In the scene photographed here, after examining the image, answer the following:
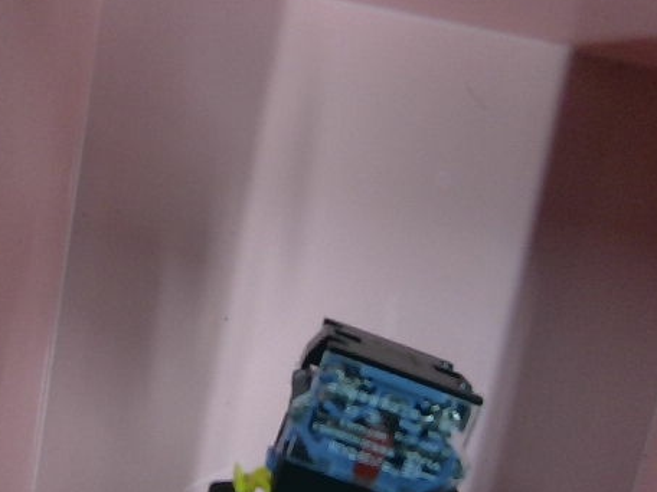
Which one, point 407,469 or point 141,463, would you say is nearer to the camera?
point 407,469

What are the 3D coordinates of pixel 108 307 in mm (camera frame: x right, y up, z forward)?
(-78, -22, 232)

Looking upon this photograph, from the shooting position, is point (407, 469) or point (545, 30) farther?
point (545, 30)

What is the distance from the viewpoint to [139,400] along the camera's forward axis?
23.6cm

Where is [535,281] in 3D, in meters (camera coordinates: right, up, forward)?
(0.073, -0.013, 0.243)

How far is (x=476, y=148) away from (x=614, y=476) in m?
0.132

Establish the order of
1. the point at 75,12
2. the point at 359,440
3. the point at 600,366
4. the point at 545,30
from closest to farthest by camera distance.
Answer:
the point at 359,440 < the point at 75,12 < the point at 545,30 < the point at 600,366

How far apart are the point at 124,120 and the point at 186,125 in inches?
0.84

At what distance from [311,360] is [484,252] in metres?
0.113

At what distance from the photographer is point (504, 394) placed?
0.246 metres

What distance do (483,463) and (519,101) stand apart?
5.14 inches

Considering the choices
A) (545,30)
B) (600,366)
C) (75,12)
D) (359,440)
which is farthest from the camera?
(600,366)

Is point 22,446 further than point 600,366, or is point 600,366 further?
point 600,366

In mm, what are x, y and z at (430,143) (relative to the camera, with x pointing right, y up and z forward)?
(35, 35, 236)

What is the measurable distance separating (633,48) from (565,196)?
51 millimetres

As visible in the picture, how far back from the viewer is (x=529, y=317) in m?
0.244

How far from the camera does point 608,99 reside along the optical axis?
239mm

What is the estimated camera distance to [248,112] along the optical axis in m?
0.231

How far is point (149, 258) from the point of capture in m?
0.232

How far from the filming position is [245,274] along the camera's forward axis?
23.5 centimetres

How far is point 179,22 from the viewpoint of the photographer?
22.6 cm

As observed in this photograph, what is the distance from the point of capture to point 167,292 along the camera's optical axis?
23.4 centimetres

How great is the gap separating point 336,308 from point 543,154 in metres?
0.090
